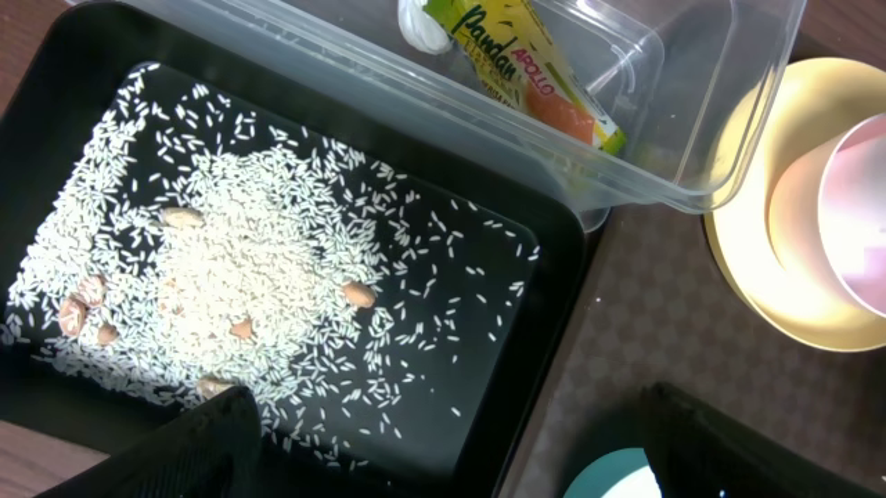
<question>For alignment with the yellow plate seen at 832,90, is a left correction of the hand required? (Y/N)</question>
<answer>N</answer>
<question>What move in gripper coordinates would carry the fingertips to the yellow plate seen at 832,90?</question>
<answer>9.9 inches right, then 1.5 inches up, then 9.3 inches forward</answer>
